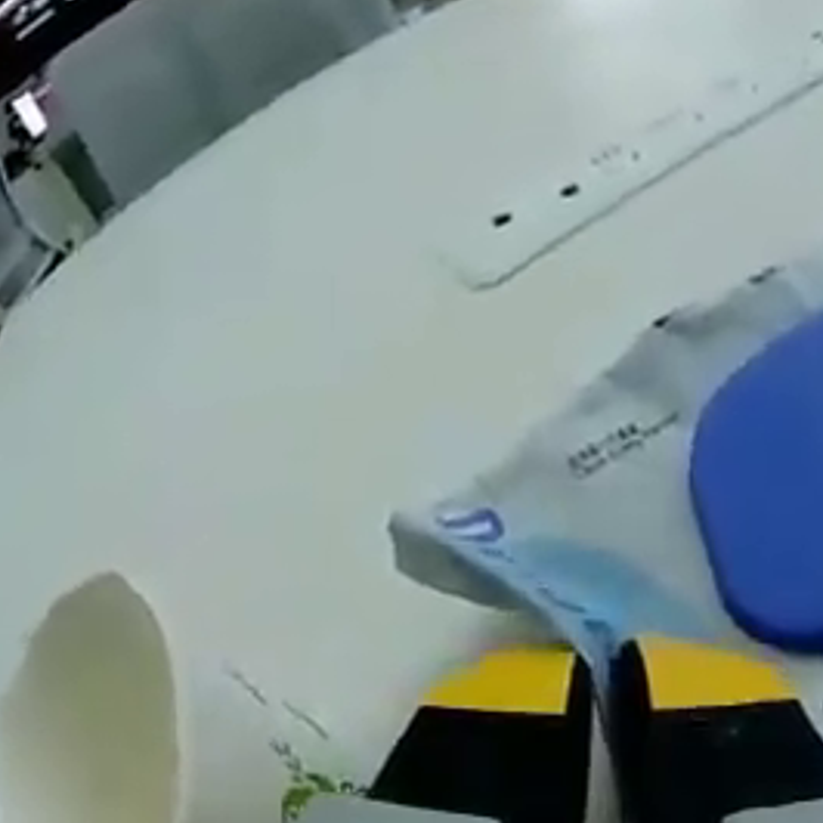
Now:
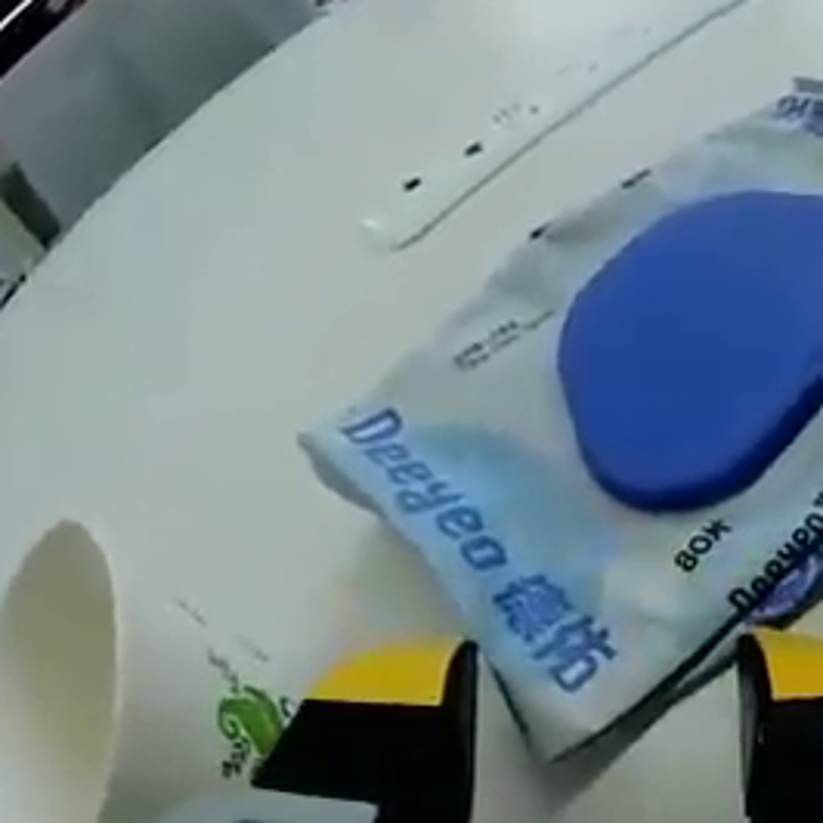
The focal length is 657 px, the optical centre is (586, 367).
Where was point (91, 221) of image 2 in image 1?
[142, 210]
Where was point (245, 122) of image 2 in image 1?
[319, 125]
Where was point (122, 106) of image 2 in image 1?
[190, 91]
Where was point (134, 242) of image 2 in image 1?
[192, 235]
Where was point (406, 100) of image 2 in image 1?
[494, 127]
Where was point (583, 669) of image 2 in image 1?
hidden
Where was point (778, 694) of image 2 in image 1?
on the gripper
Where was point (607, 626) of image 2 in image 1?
hidden
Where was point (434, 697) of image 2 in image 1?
on the gripper
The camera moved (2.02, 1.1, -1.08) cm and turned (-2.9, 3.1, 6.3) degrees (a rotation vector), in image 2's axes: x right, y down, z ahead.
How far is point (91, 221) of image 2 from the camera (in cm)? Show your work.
Same point in image 1: (142, 210)
Lens distortion: too large to triangulate
Estimated depth ~ 56.2 cm
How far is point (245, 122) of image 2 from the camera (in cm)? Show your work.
Same point in image 1: (319, 125)
Lens distortion: too large to triangulate
Estimated depth ~ 50.1 cm
